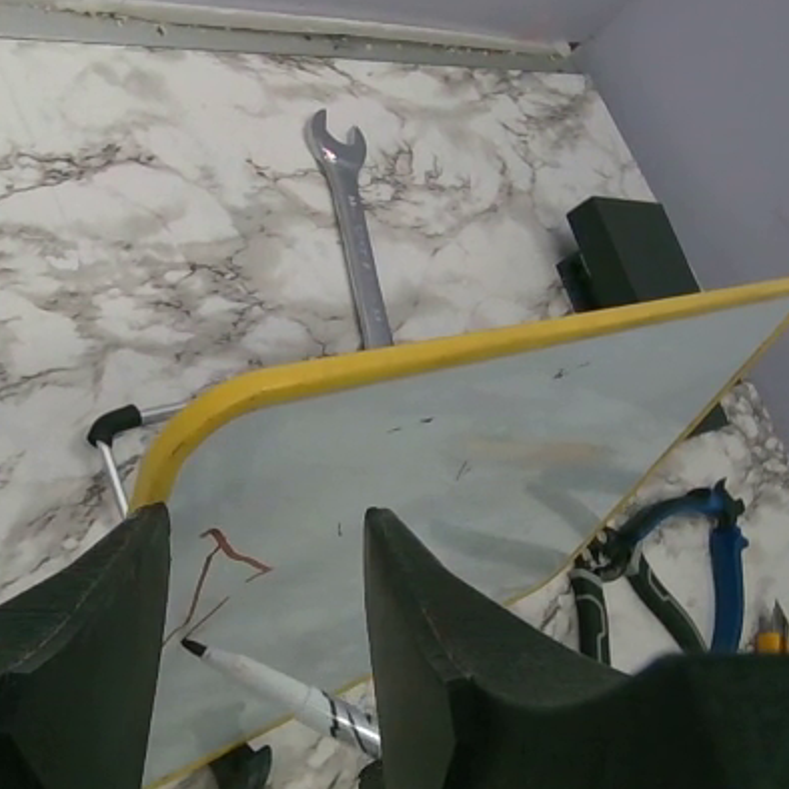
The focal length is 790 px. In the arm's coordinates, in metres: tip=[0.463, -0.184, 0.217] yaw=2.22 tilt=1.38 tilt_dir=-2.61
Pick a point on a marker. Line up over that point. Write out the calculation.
Marker: at (337, 717)
Spot straight below the gripper: (200, 565)
Gap right in the picture: about 0.051 m
Gap up in the picture: about -0.026 m
Picture right, in the arm's axes = (cos(yaw), sin(yaw)) = (cos(2.22), sin(2.22)) = (-0.605, 0.797)
Picture up, in the arm's axes = (-sin(yaw), cos(yaw)) = (-0.797, -0.605)
Move = gap right * picture right + gap up * picture up = 0.051 * (-0.605, 0.797) + (-0.026) * (-0.797, -0.605) = (-0.010, 0.056) m
Target = tip + move = (0.463, -0.184) + (-0.010, 0.056) = (0.453, -0.128) m
Length of the move = sqrt((-0.010)^2 + 0.056^2) = 0.057 m
Lined up before the move (within 0.02 m)? 0.057 >= 0.02, so no
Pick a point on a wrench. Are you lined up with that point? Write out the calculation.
Wrench: at (341, 161)
Spot straight below the gripper: (200, 565)
Gap right in the picture: about 0.147 m
Gap up in the picture: about 0.326 m
Picture right, in the arm's axes = (cos(yaw), sin(yaw)) = (cos(2.22), sin(2.22)) = (-0.605, 0.797)
Picture up, in the arm's axes = (-sin(yaw), cos(yaw)) = (-0.797, -0.605)
Move = gap right * picture right + gap up * picture up = 0.147 * (-0.605, 0.797) + 0.326 * (-0.797, -0.605) = (-0.349, -0.080) m
Target = tip + move = (0.463, -0.184) + (-0.349, -0.080) = (0.114, -0.264) m
Length of the move = sqrt((-0.349)^2 + (-0.080)^2) = 0.358 m
Lined up (within 0.02 m)? 0.358 >= 0.02, so no
